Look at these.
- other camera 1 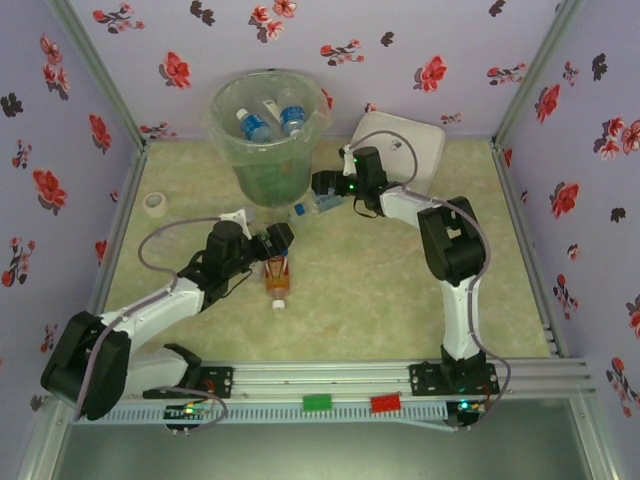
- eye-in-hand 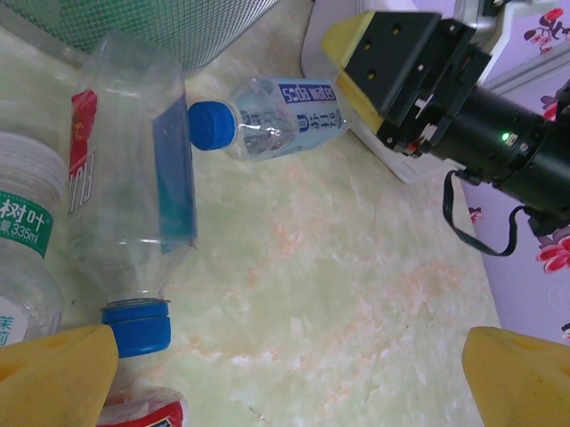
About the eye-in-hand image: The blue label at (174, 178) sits 0.18 metres from the camera.
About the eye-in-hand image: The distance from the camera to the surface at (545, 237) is 0.65 metres.
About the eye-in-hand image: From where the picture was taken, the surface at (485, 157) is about 0.23 metres away.
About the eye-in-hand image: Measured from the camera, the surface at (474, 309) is 0.55 metres away.
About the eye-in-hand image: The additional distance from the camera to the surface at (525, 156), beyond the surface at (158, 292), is 0.05 metres.
